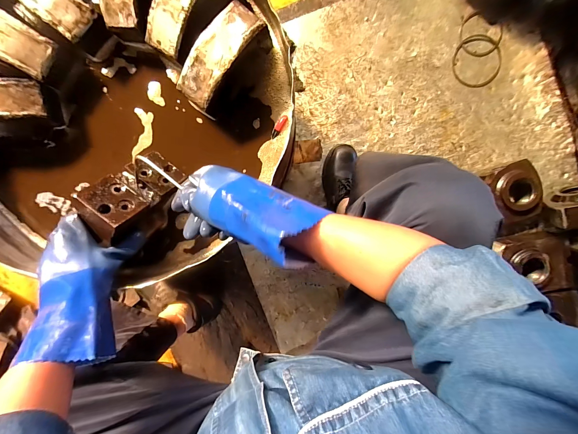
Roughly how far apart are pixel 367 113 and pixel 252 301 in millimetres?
616

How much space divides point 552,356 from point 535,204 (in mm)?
676

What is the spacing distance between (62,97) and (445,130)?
86.5cm

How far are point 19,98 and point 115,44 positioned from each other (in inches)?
6.49

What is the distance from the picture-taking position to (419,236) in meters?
0.258

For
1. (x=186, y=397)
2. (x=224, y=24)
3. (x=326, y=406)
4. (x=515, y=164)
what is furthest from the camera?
(x=515, y=164)

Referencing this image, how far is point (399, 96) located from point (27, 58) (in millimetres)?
781

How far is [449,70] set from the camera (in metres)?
0.748

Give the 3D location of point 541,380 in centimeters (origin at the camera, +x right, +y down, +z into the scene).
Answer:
(13.8, 8.9, 14.7)

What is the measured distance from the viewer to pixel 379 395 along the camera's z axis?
0.183 metres

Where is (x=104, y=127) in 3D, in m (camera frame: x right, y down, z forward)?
(-0.310, -0.151, 0.455)

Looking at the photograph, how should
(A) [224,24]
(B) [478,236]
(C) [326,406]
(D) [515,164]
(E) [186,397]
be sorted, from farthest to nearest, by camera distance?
(D) [515,164]
(E) [186,397]
(A) [224,24]
(B) [478,236]
(C) [326,406]

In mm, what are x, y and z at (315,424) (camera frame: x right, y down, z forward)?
(18, 143, 186)

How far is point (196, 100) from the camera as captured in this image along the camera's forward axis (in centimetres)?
41.1

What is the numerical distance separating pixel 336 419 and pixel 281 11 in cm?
89.2

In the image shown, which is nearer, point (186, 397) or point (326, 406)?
point (326, 406)

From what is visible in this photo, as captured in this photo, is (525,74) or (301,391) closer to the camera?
(301,391)

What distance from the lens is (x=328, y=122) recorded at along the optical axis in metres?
0.738

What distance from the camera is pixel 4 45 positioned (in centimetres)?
38.6

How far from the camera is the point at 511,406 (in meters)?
0.156

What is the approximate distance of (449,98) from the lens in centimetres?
74.8

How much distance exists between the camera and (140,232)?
42.8 cm

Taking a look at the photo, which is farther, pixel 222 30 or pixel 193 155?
pixel 193 155
